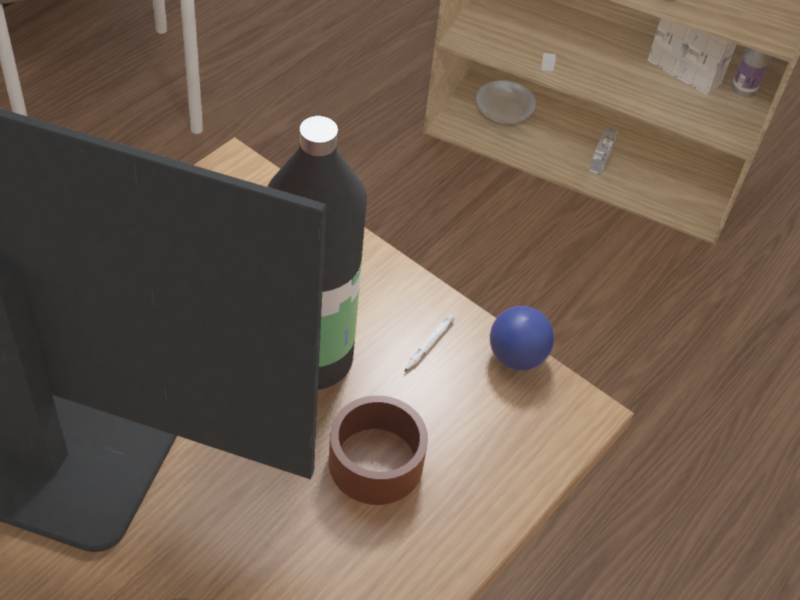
Compared with the spot at (107,286), is the pen at pixel (430,341) farther from the camera?
Answer:
yes
The spot at (200,359) and the pen at pixel (430,341): distance?
Answer:
approximately 14.1 inches
Depth estimate for the ball at pixel (521,338), please.
Answer:
approximately 44.5 inches
what is distance of the spot at (306,205) to the camera
Answer:
approximately 27.8 inches
Depth ordering question: the spot at (200,359) in front of the spot at (743,518) relative to the camera?
Answer:
yes
How far would I have to move to get from the ball at pixel (521,338) to the spot at (107,286) in a straight line?
Answer:
approximately 17.6 inches
Length of the straight line joining the spot at (306,112) and the spot at (67,118)?
Answer:
approximately 21.9 inches
Tell me the distance between the spot at (743,518) and the spot at (516,166).
Answer:
approximately 38.3 inches
